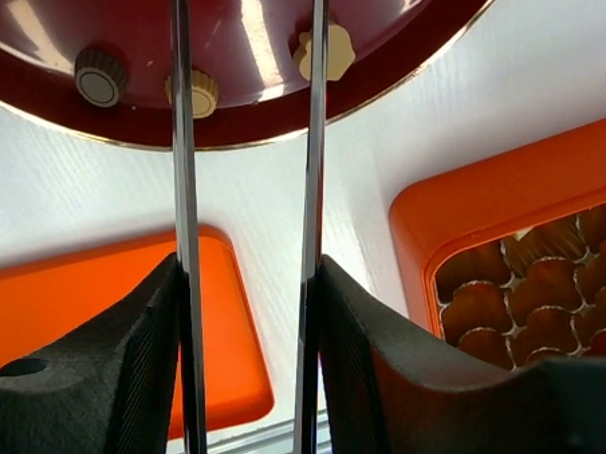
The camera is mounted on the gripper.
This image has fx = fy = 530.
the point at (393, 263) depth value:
0.35 meters
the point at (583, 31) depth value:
0.27 meters
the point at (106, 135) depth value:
0.23 meters
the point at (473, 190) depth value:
0.29 meters
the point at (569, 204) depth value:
0.27 meters
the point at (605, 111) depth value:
0.31 meters
